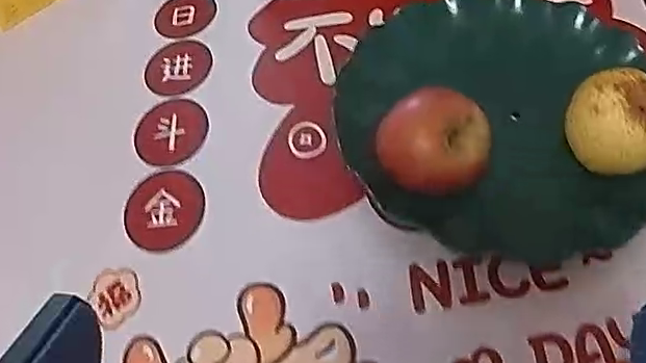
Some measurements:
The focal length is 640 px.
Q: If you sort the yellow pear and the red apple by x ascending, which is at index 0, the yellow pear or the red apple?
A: the red apple
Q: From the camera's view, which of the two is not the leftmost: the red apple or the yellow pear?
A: the yellow pear
